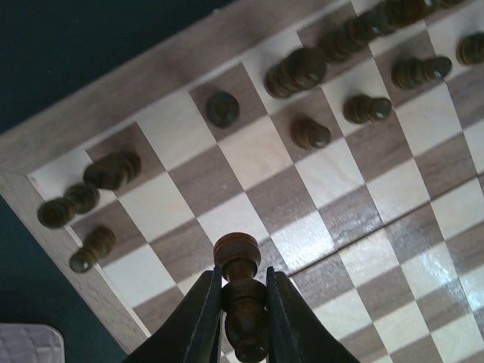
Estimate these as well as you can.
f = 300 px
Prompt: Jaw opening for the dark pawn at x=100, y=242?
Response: 1.1 centimeters

